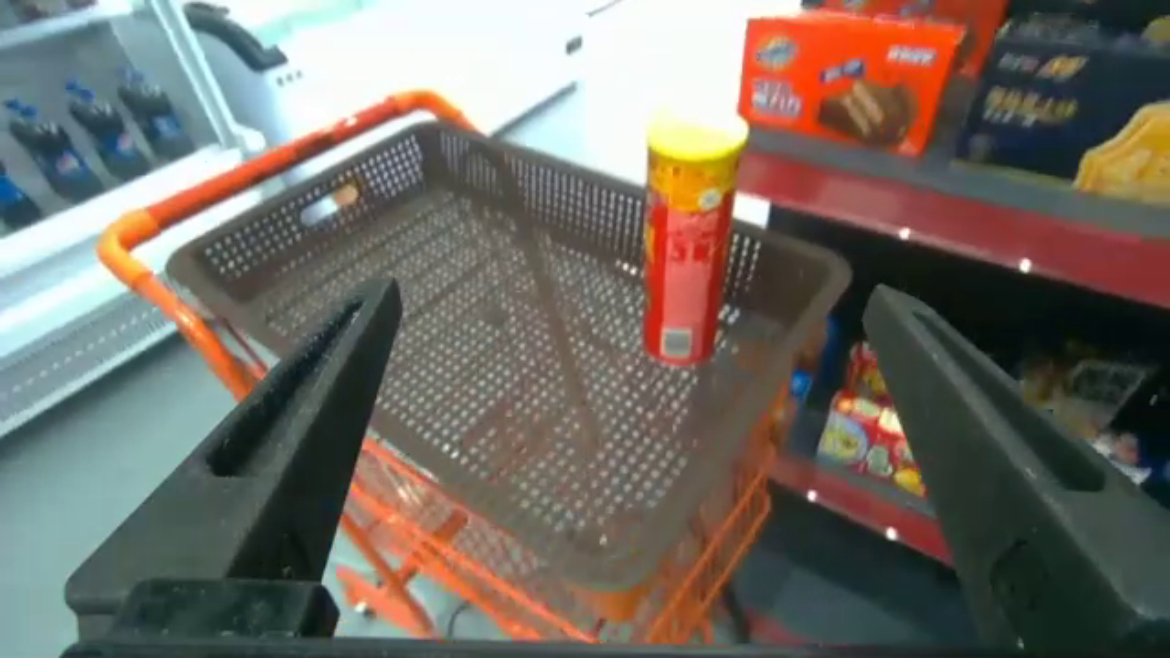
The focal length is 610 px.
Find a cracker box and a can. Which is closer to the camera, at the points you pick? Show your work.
Cracker box: pixel (847, 72), depth ≈ 49.7 cm
Can: pixel (697, 145), depth ≈ 38.0 cm
Comparison: 38.0 < 49.7
Answer: can
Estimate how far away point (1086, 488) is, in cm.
8.1
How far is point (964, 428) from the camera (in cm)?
9.4
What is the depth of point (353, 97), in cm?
150.1
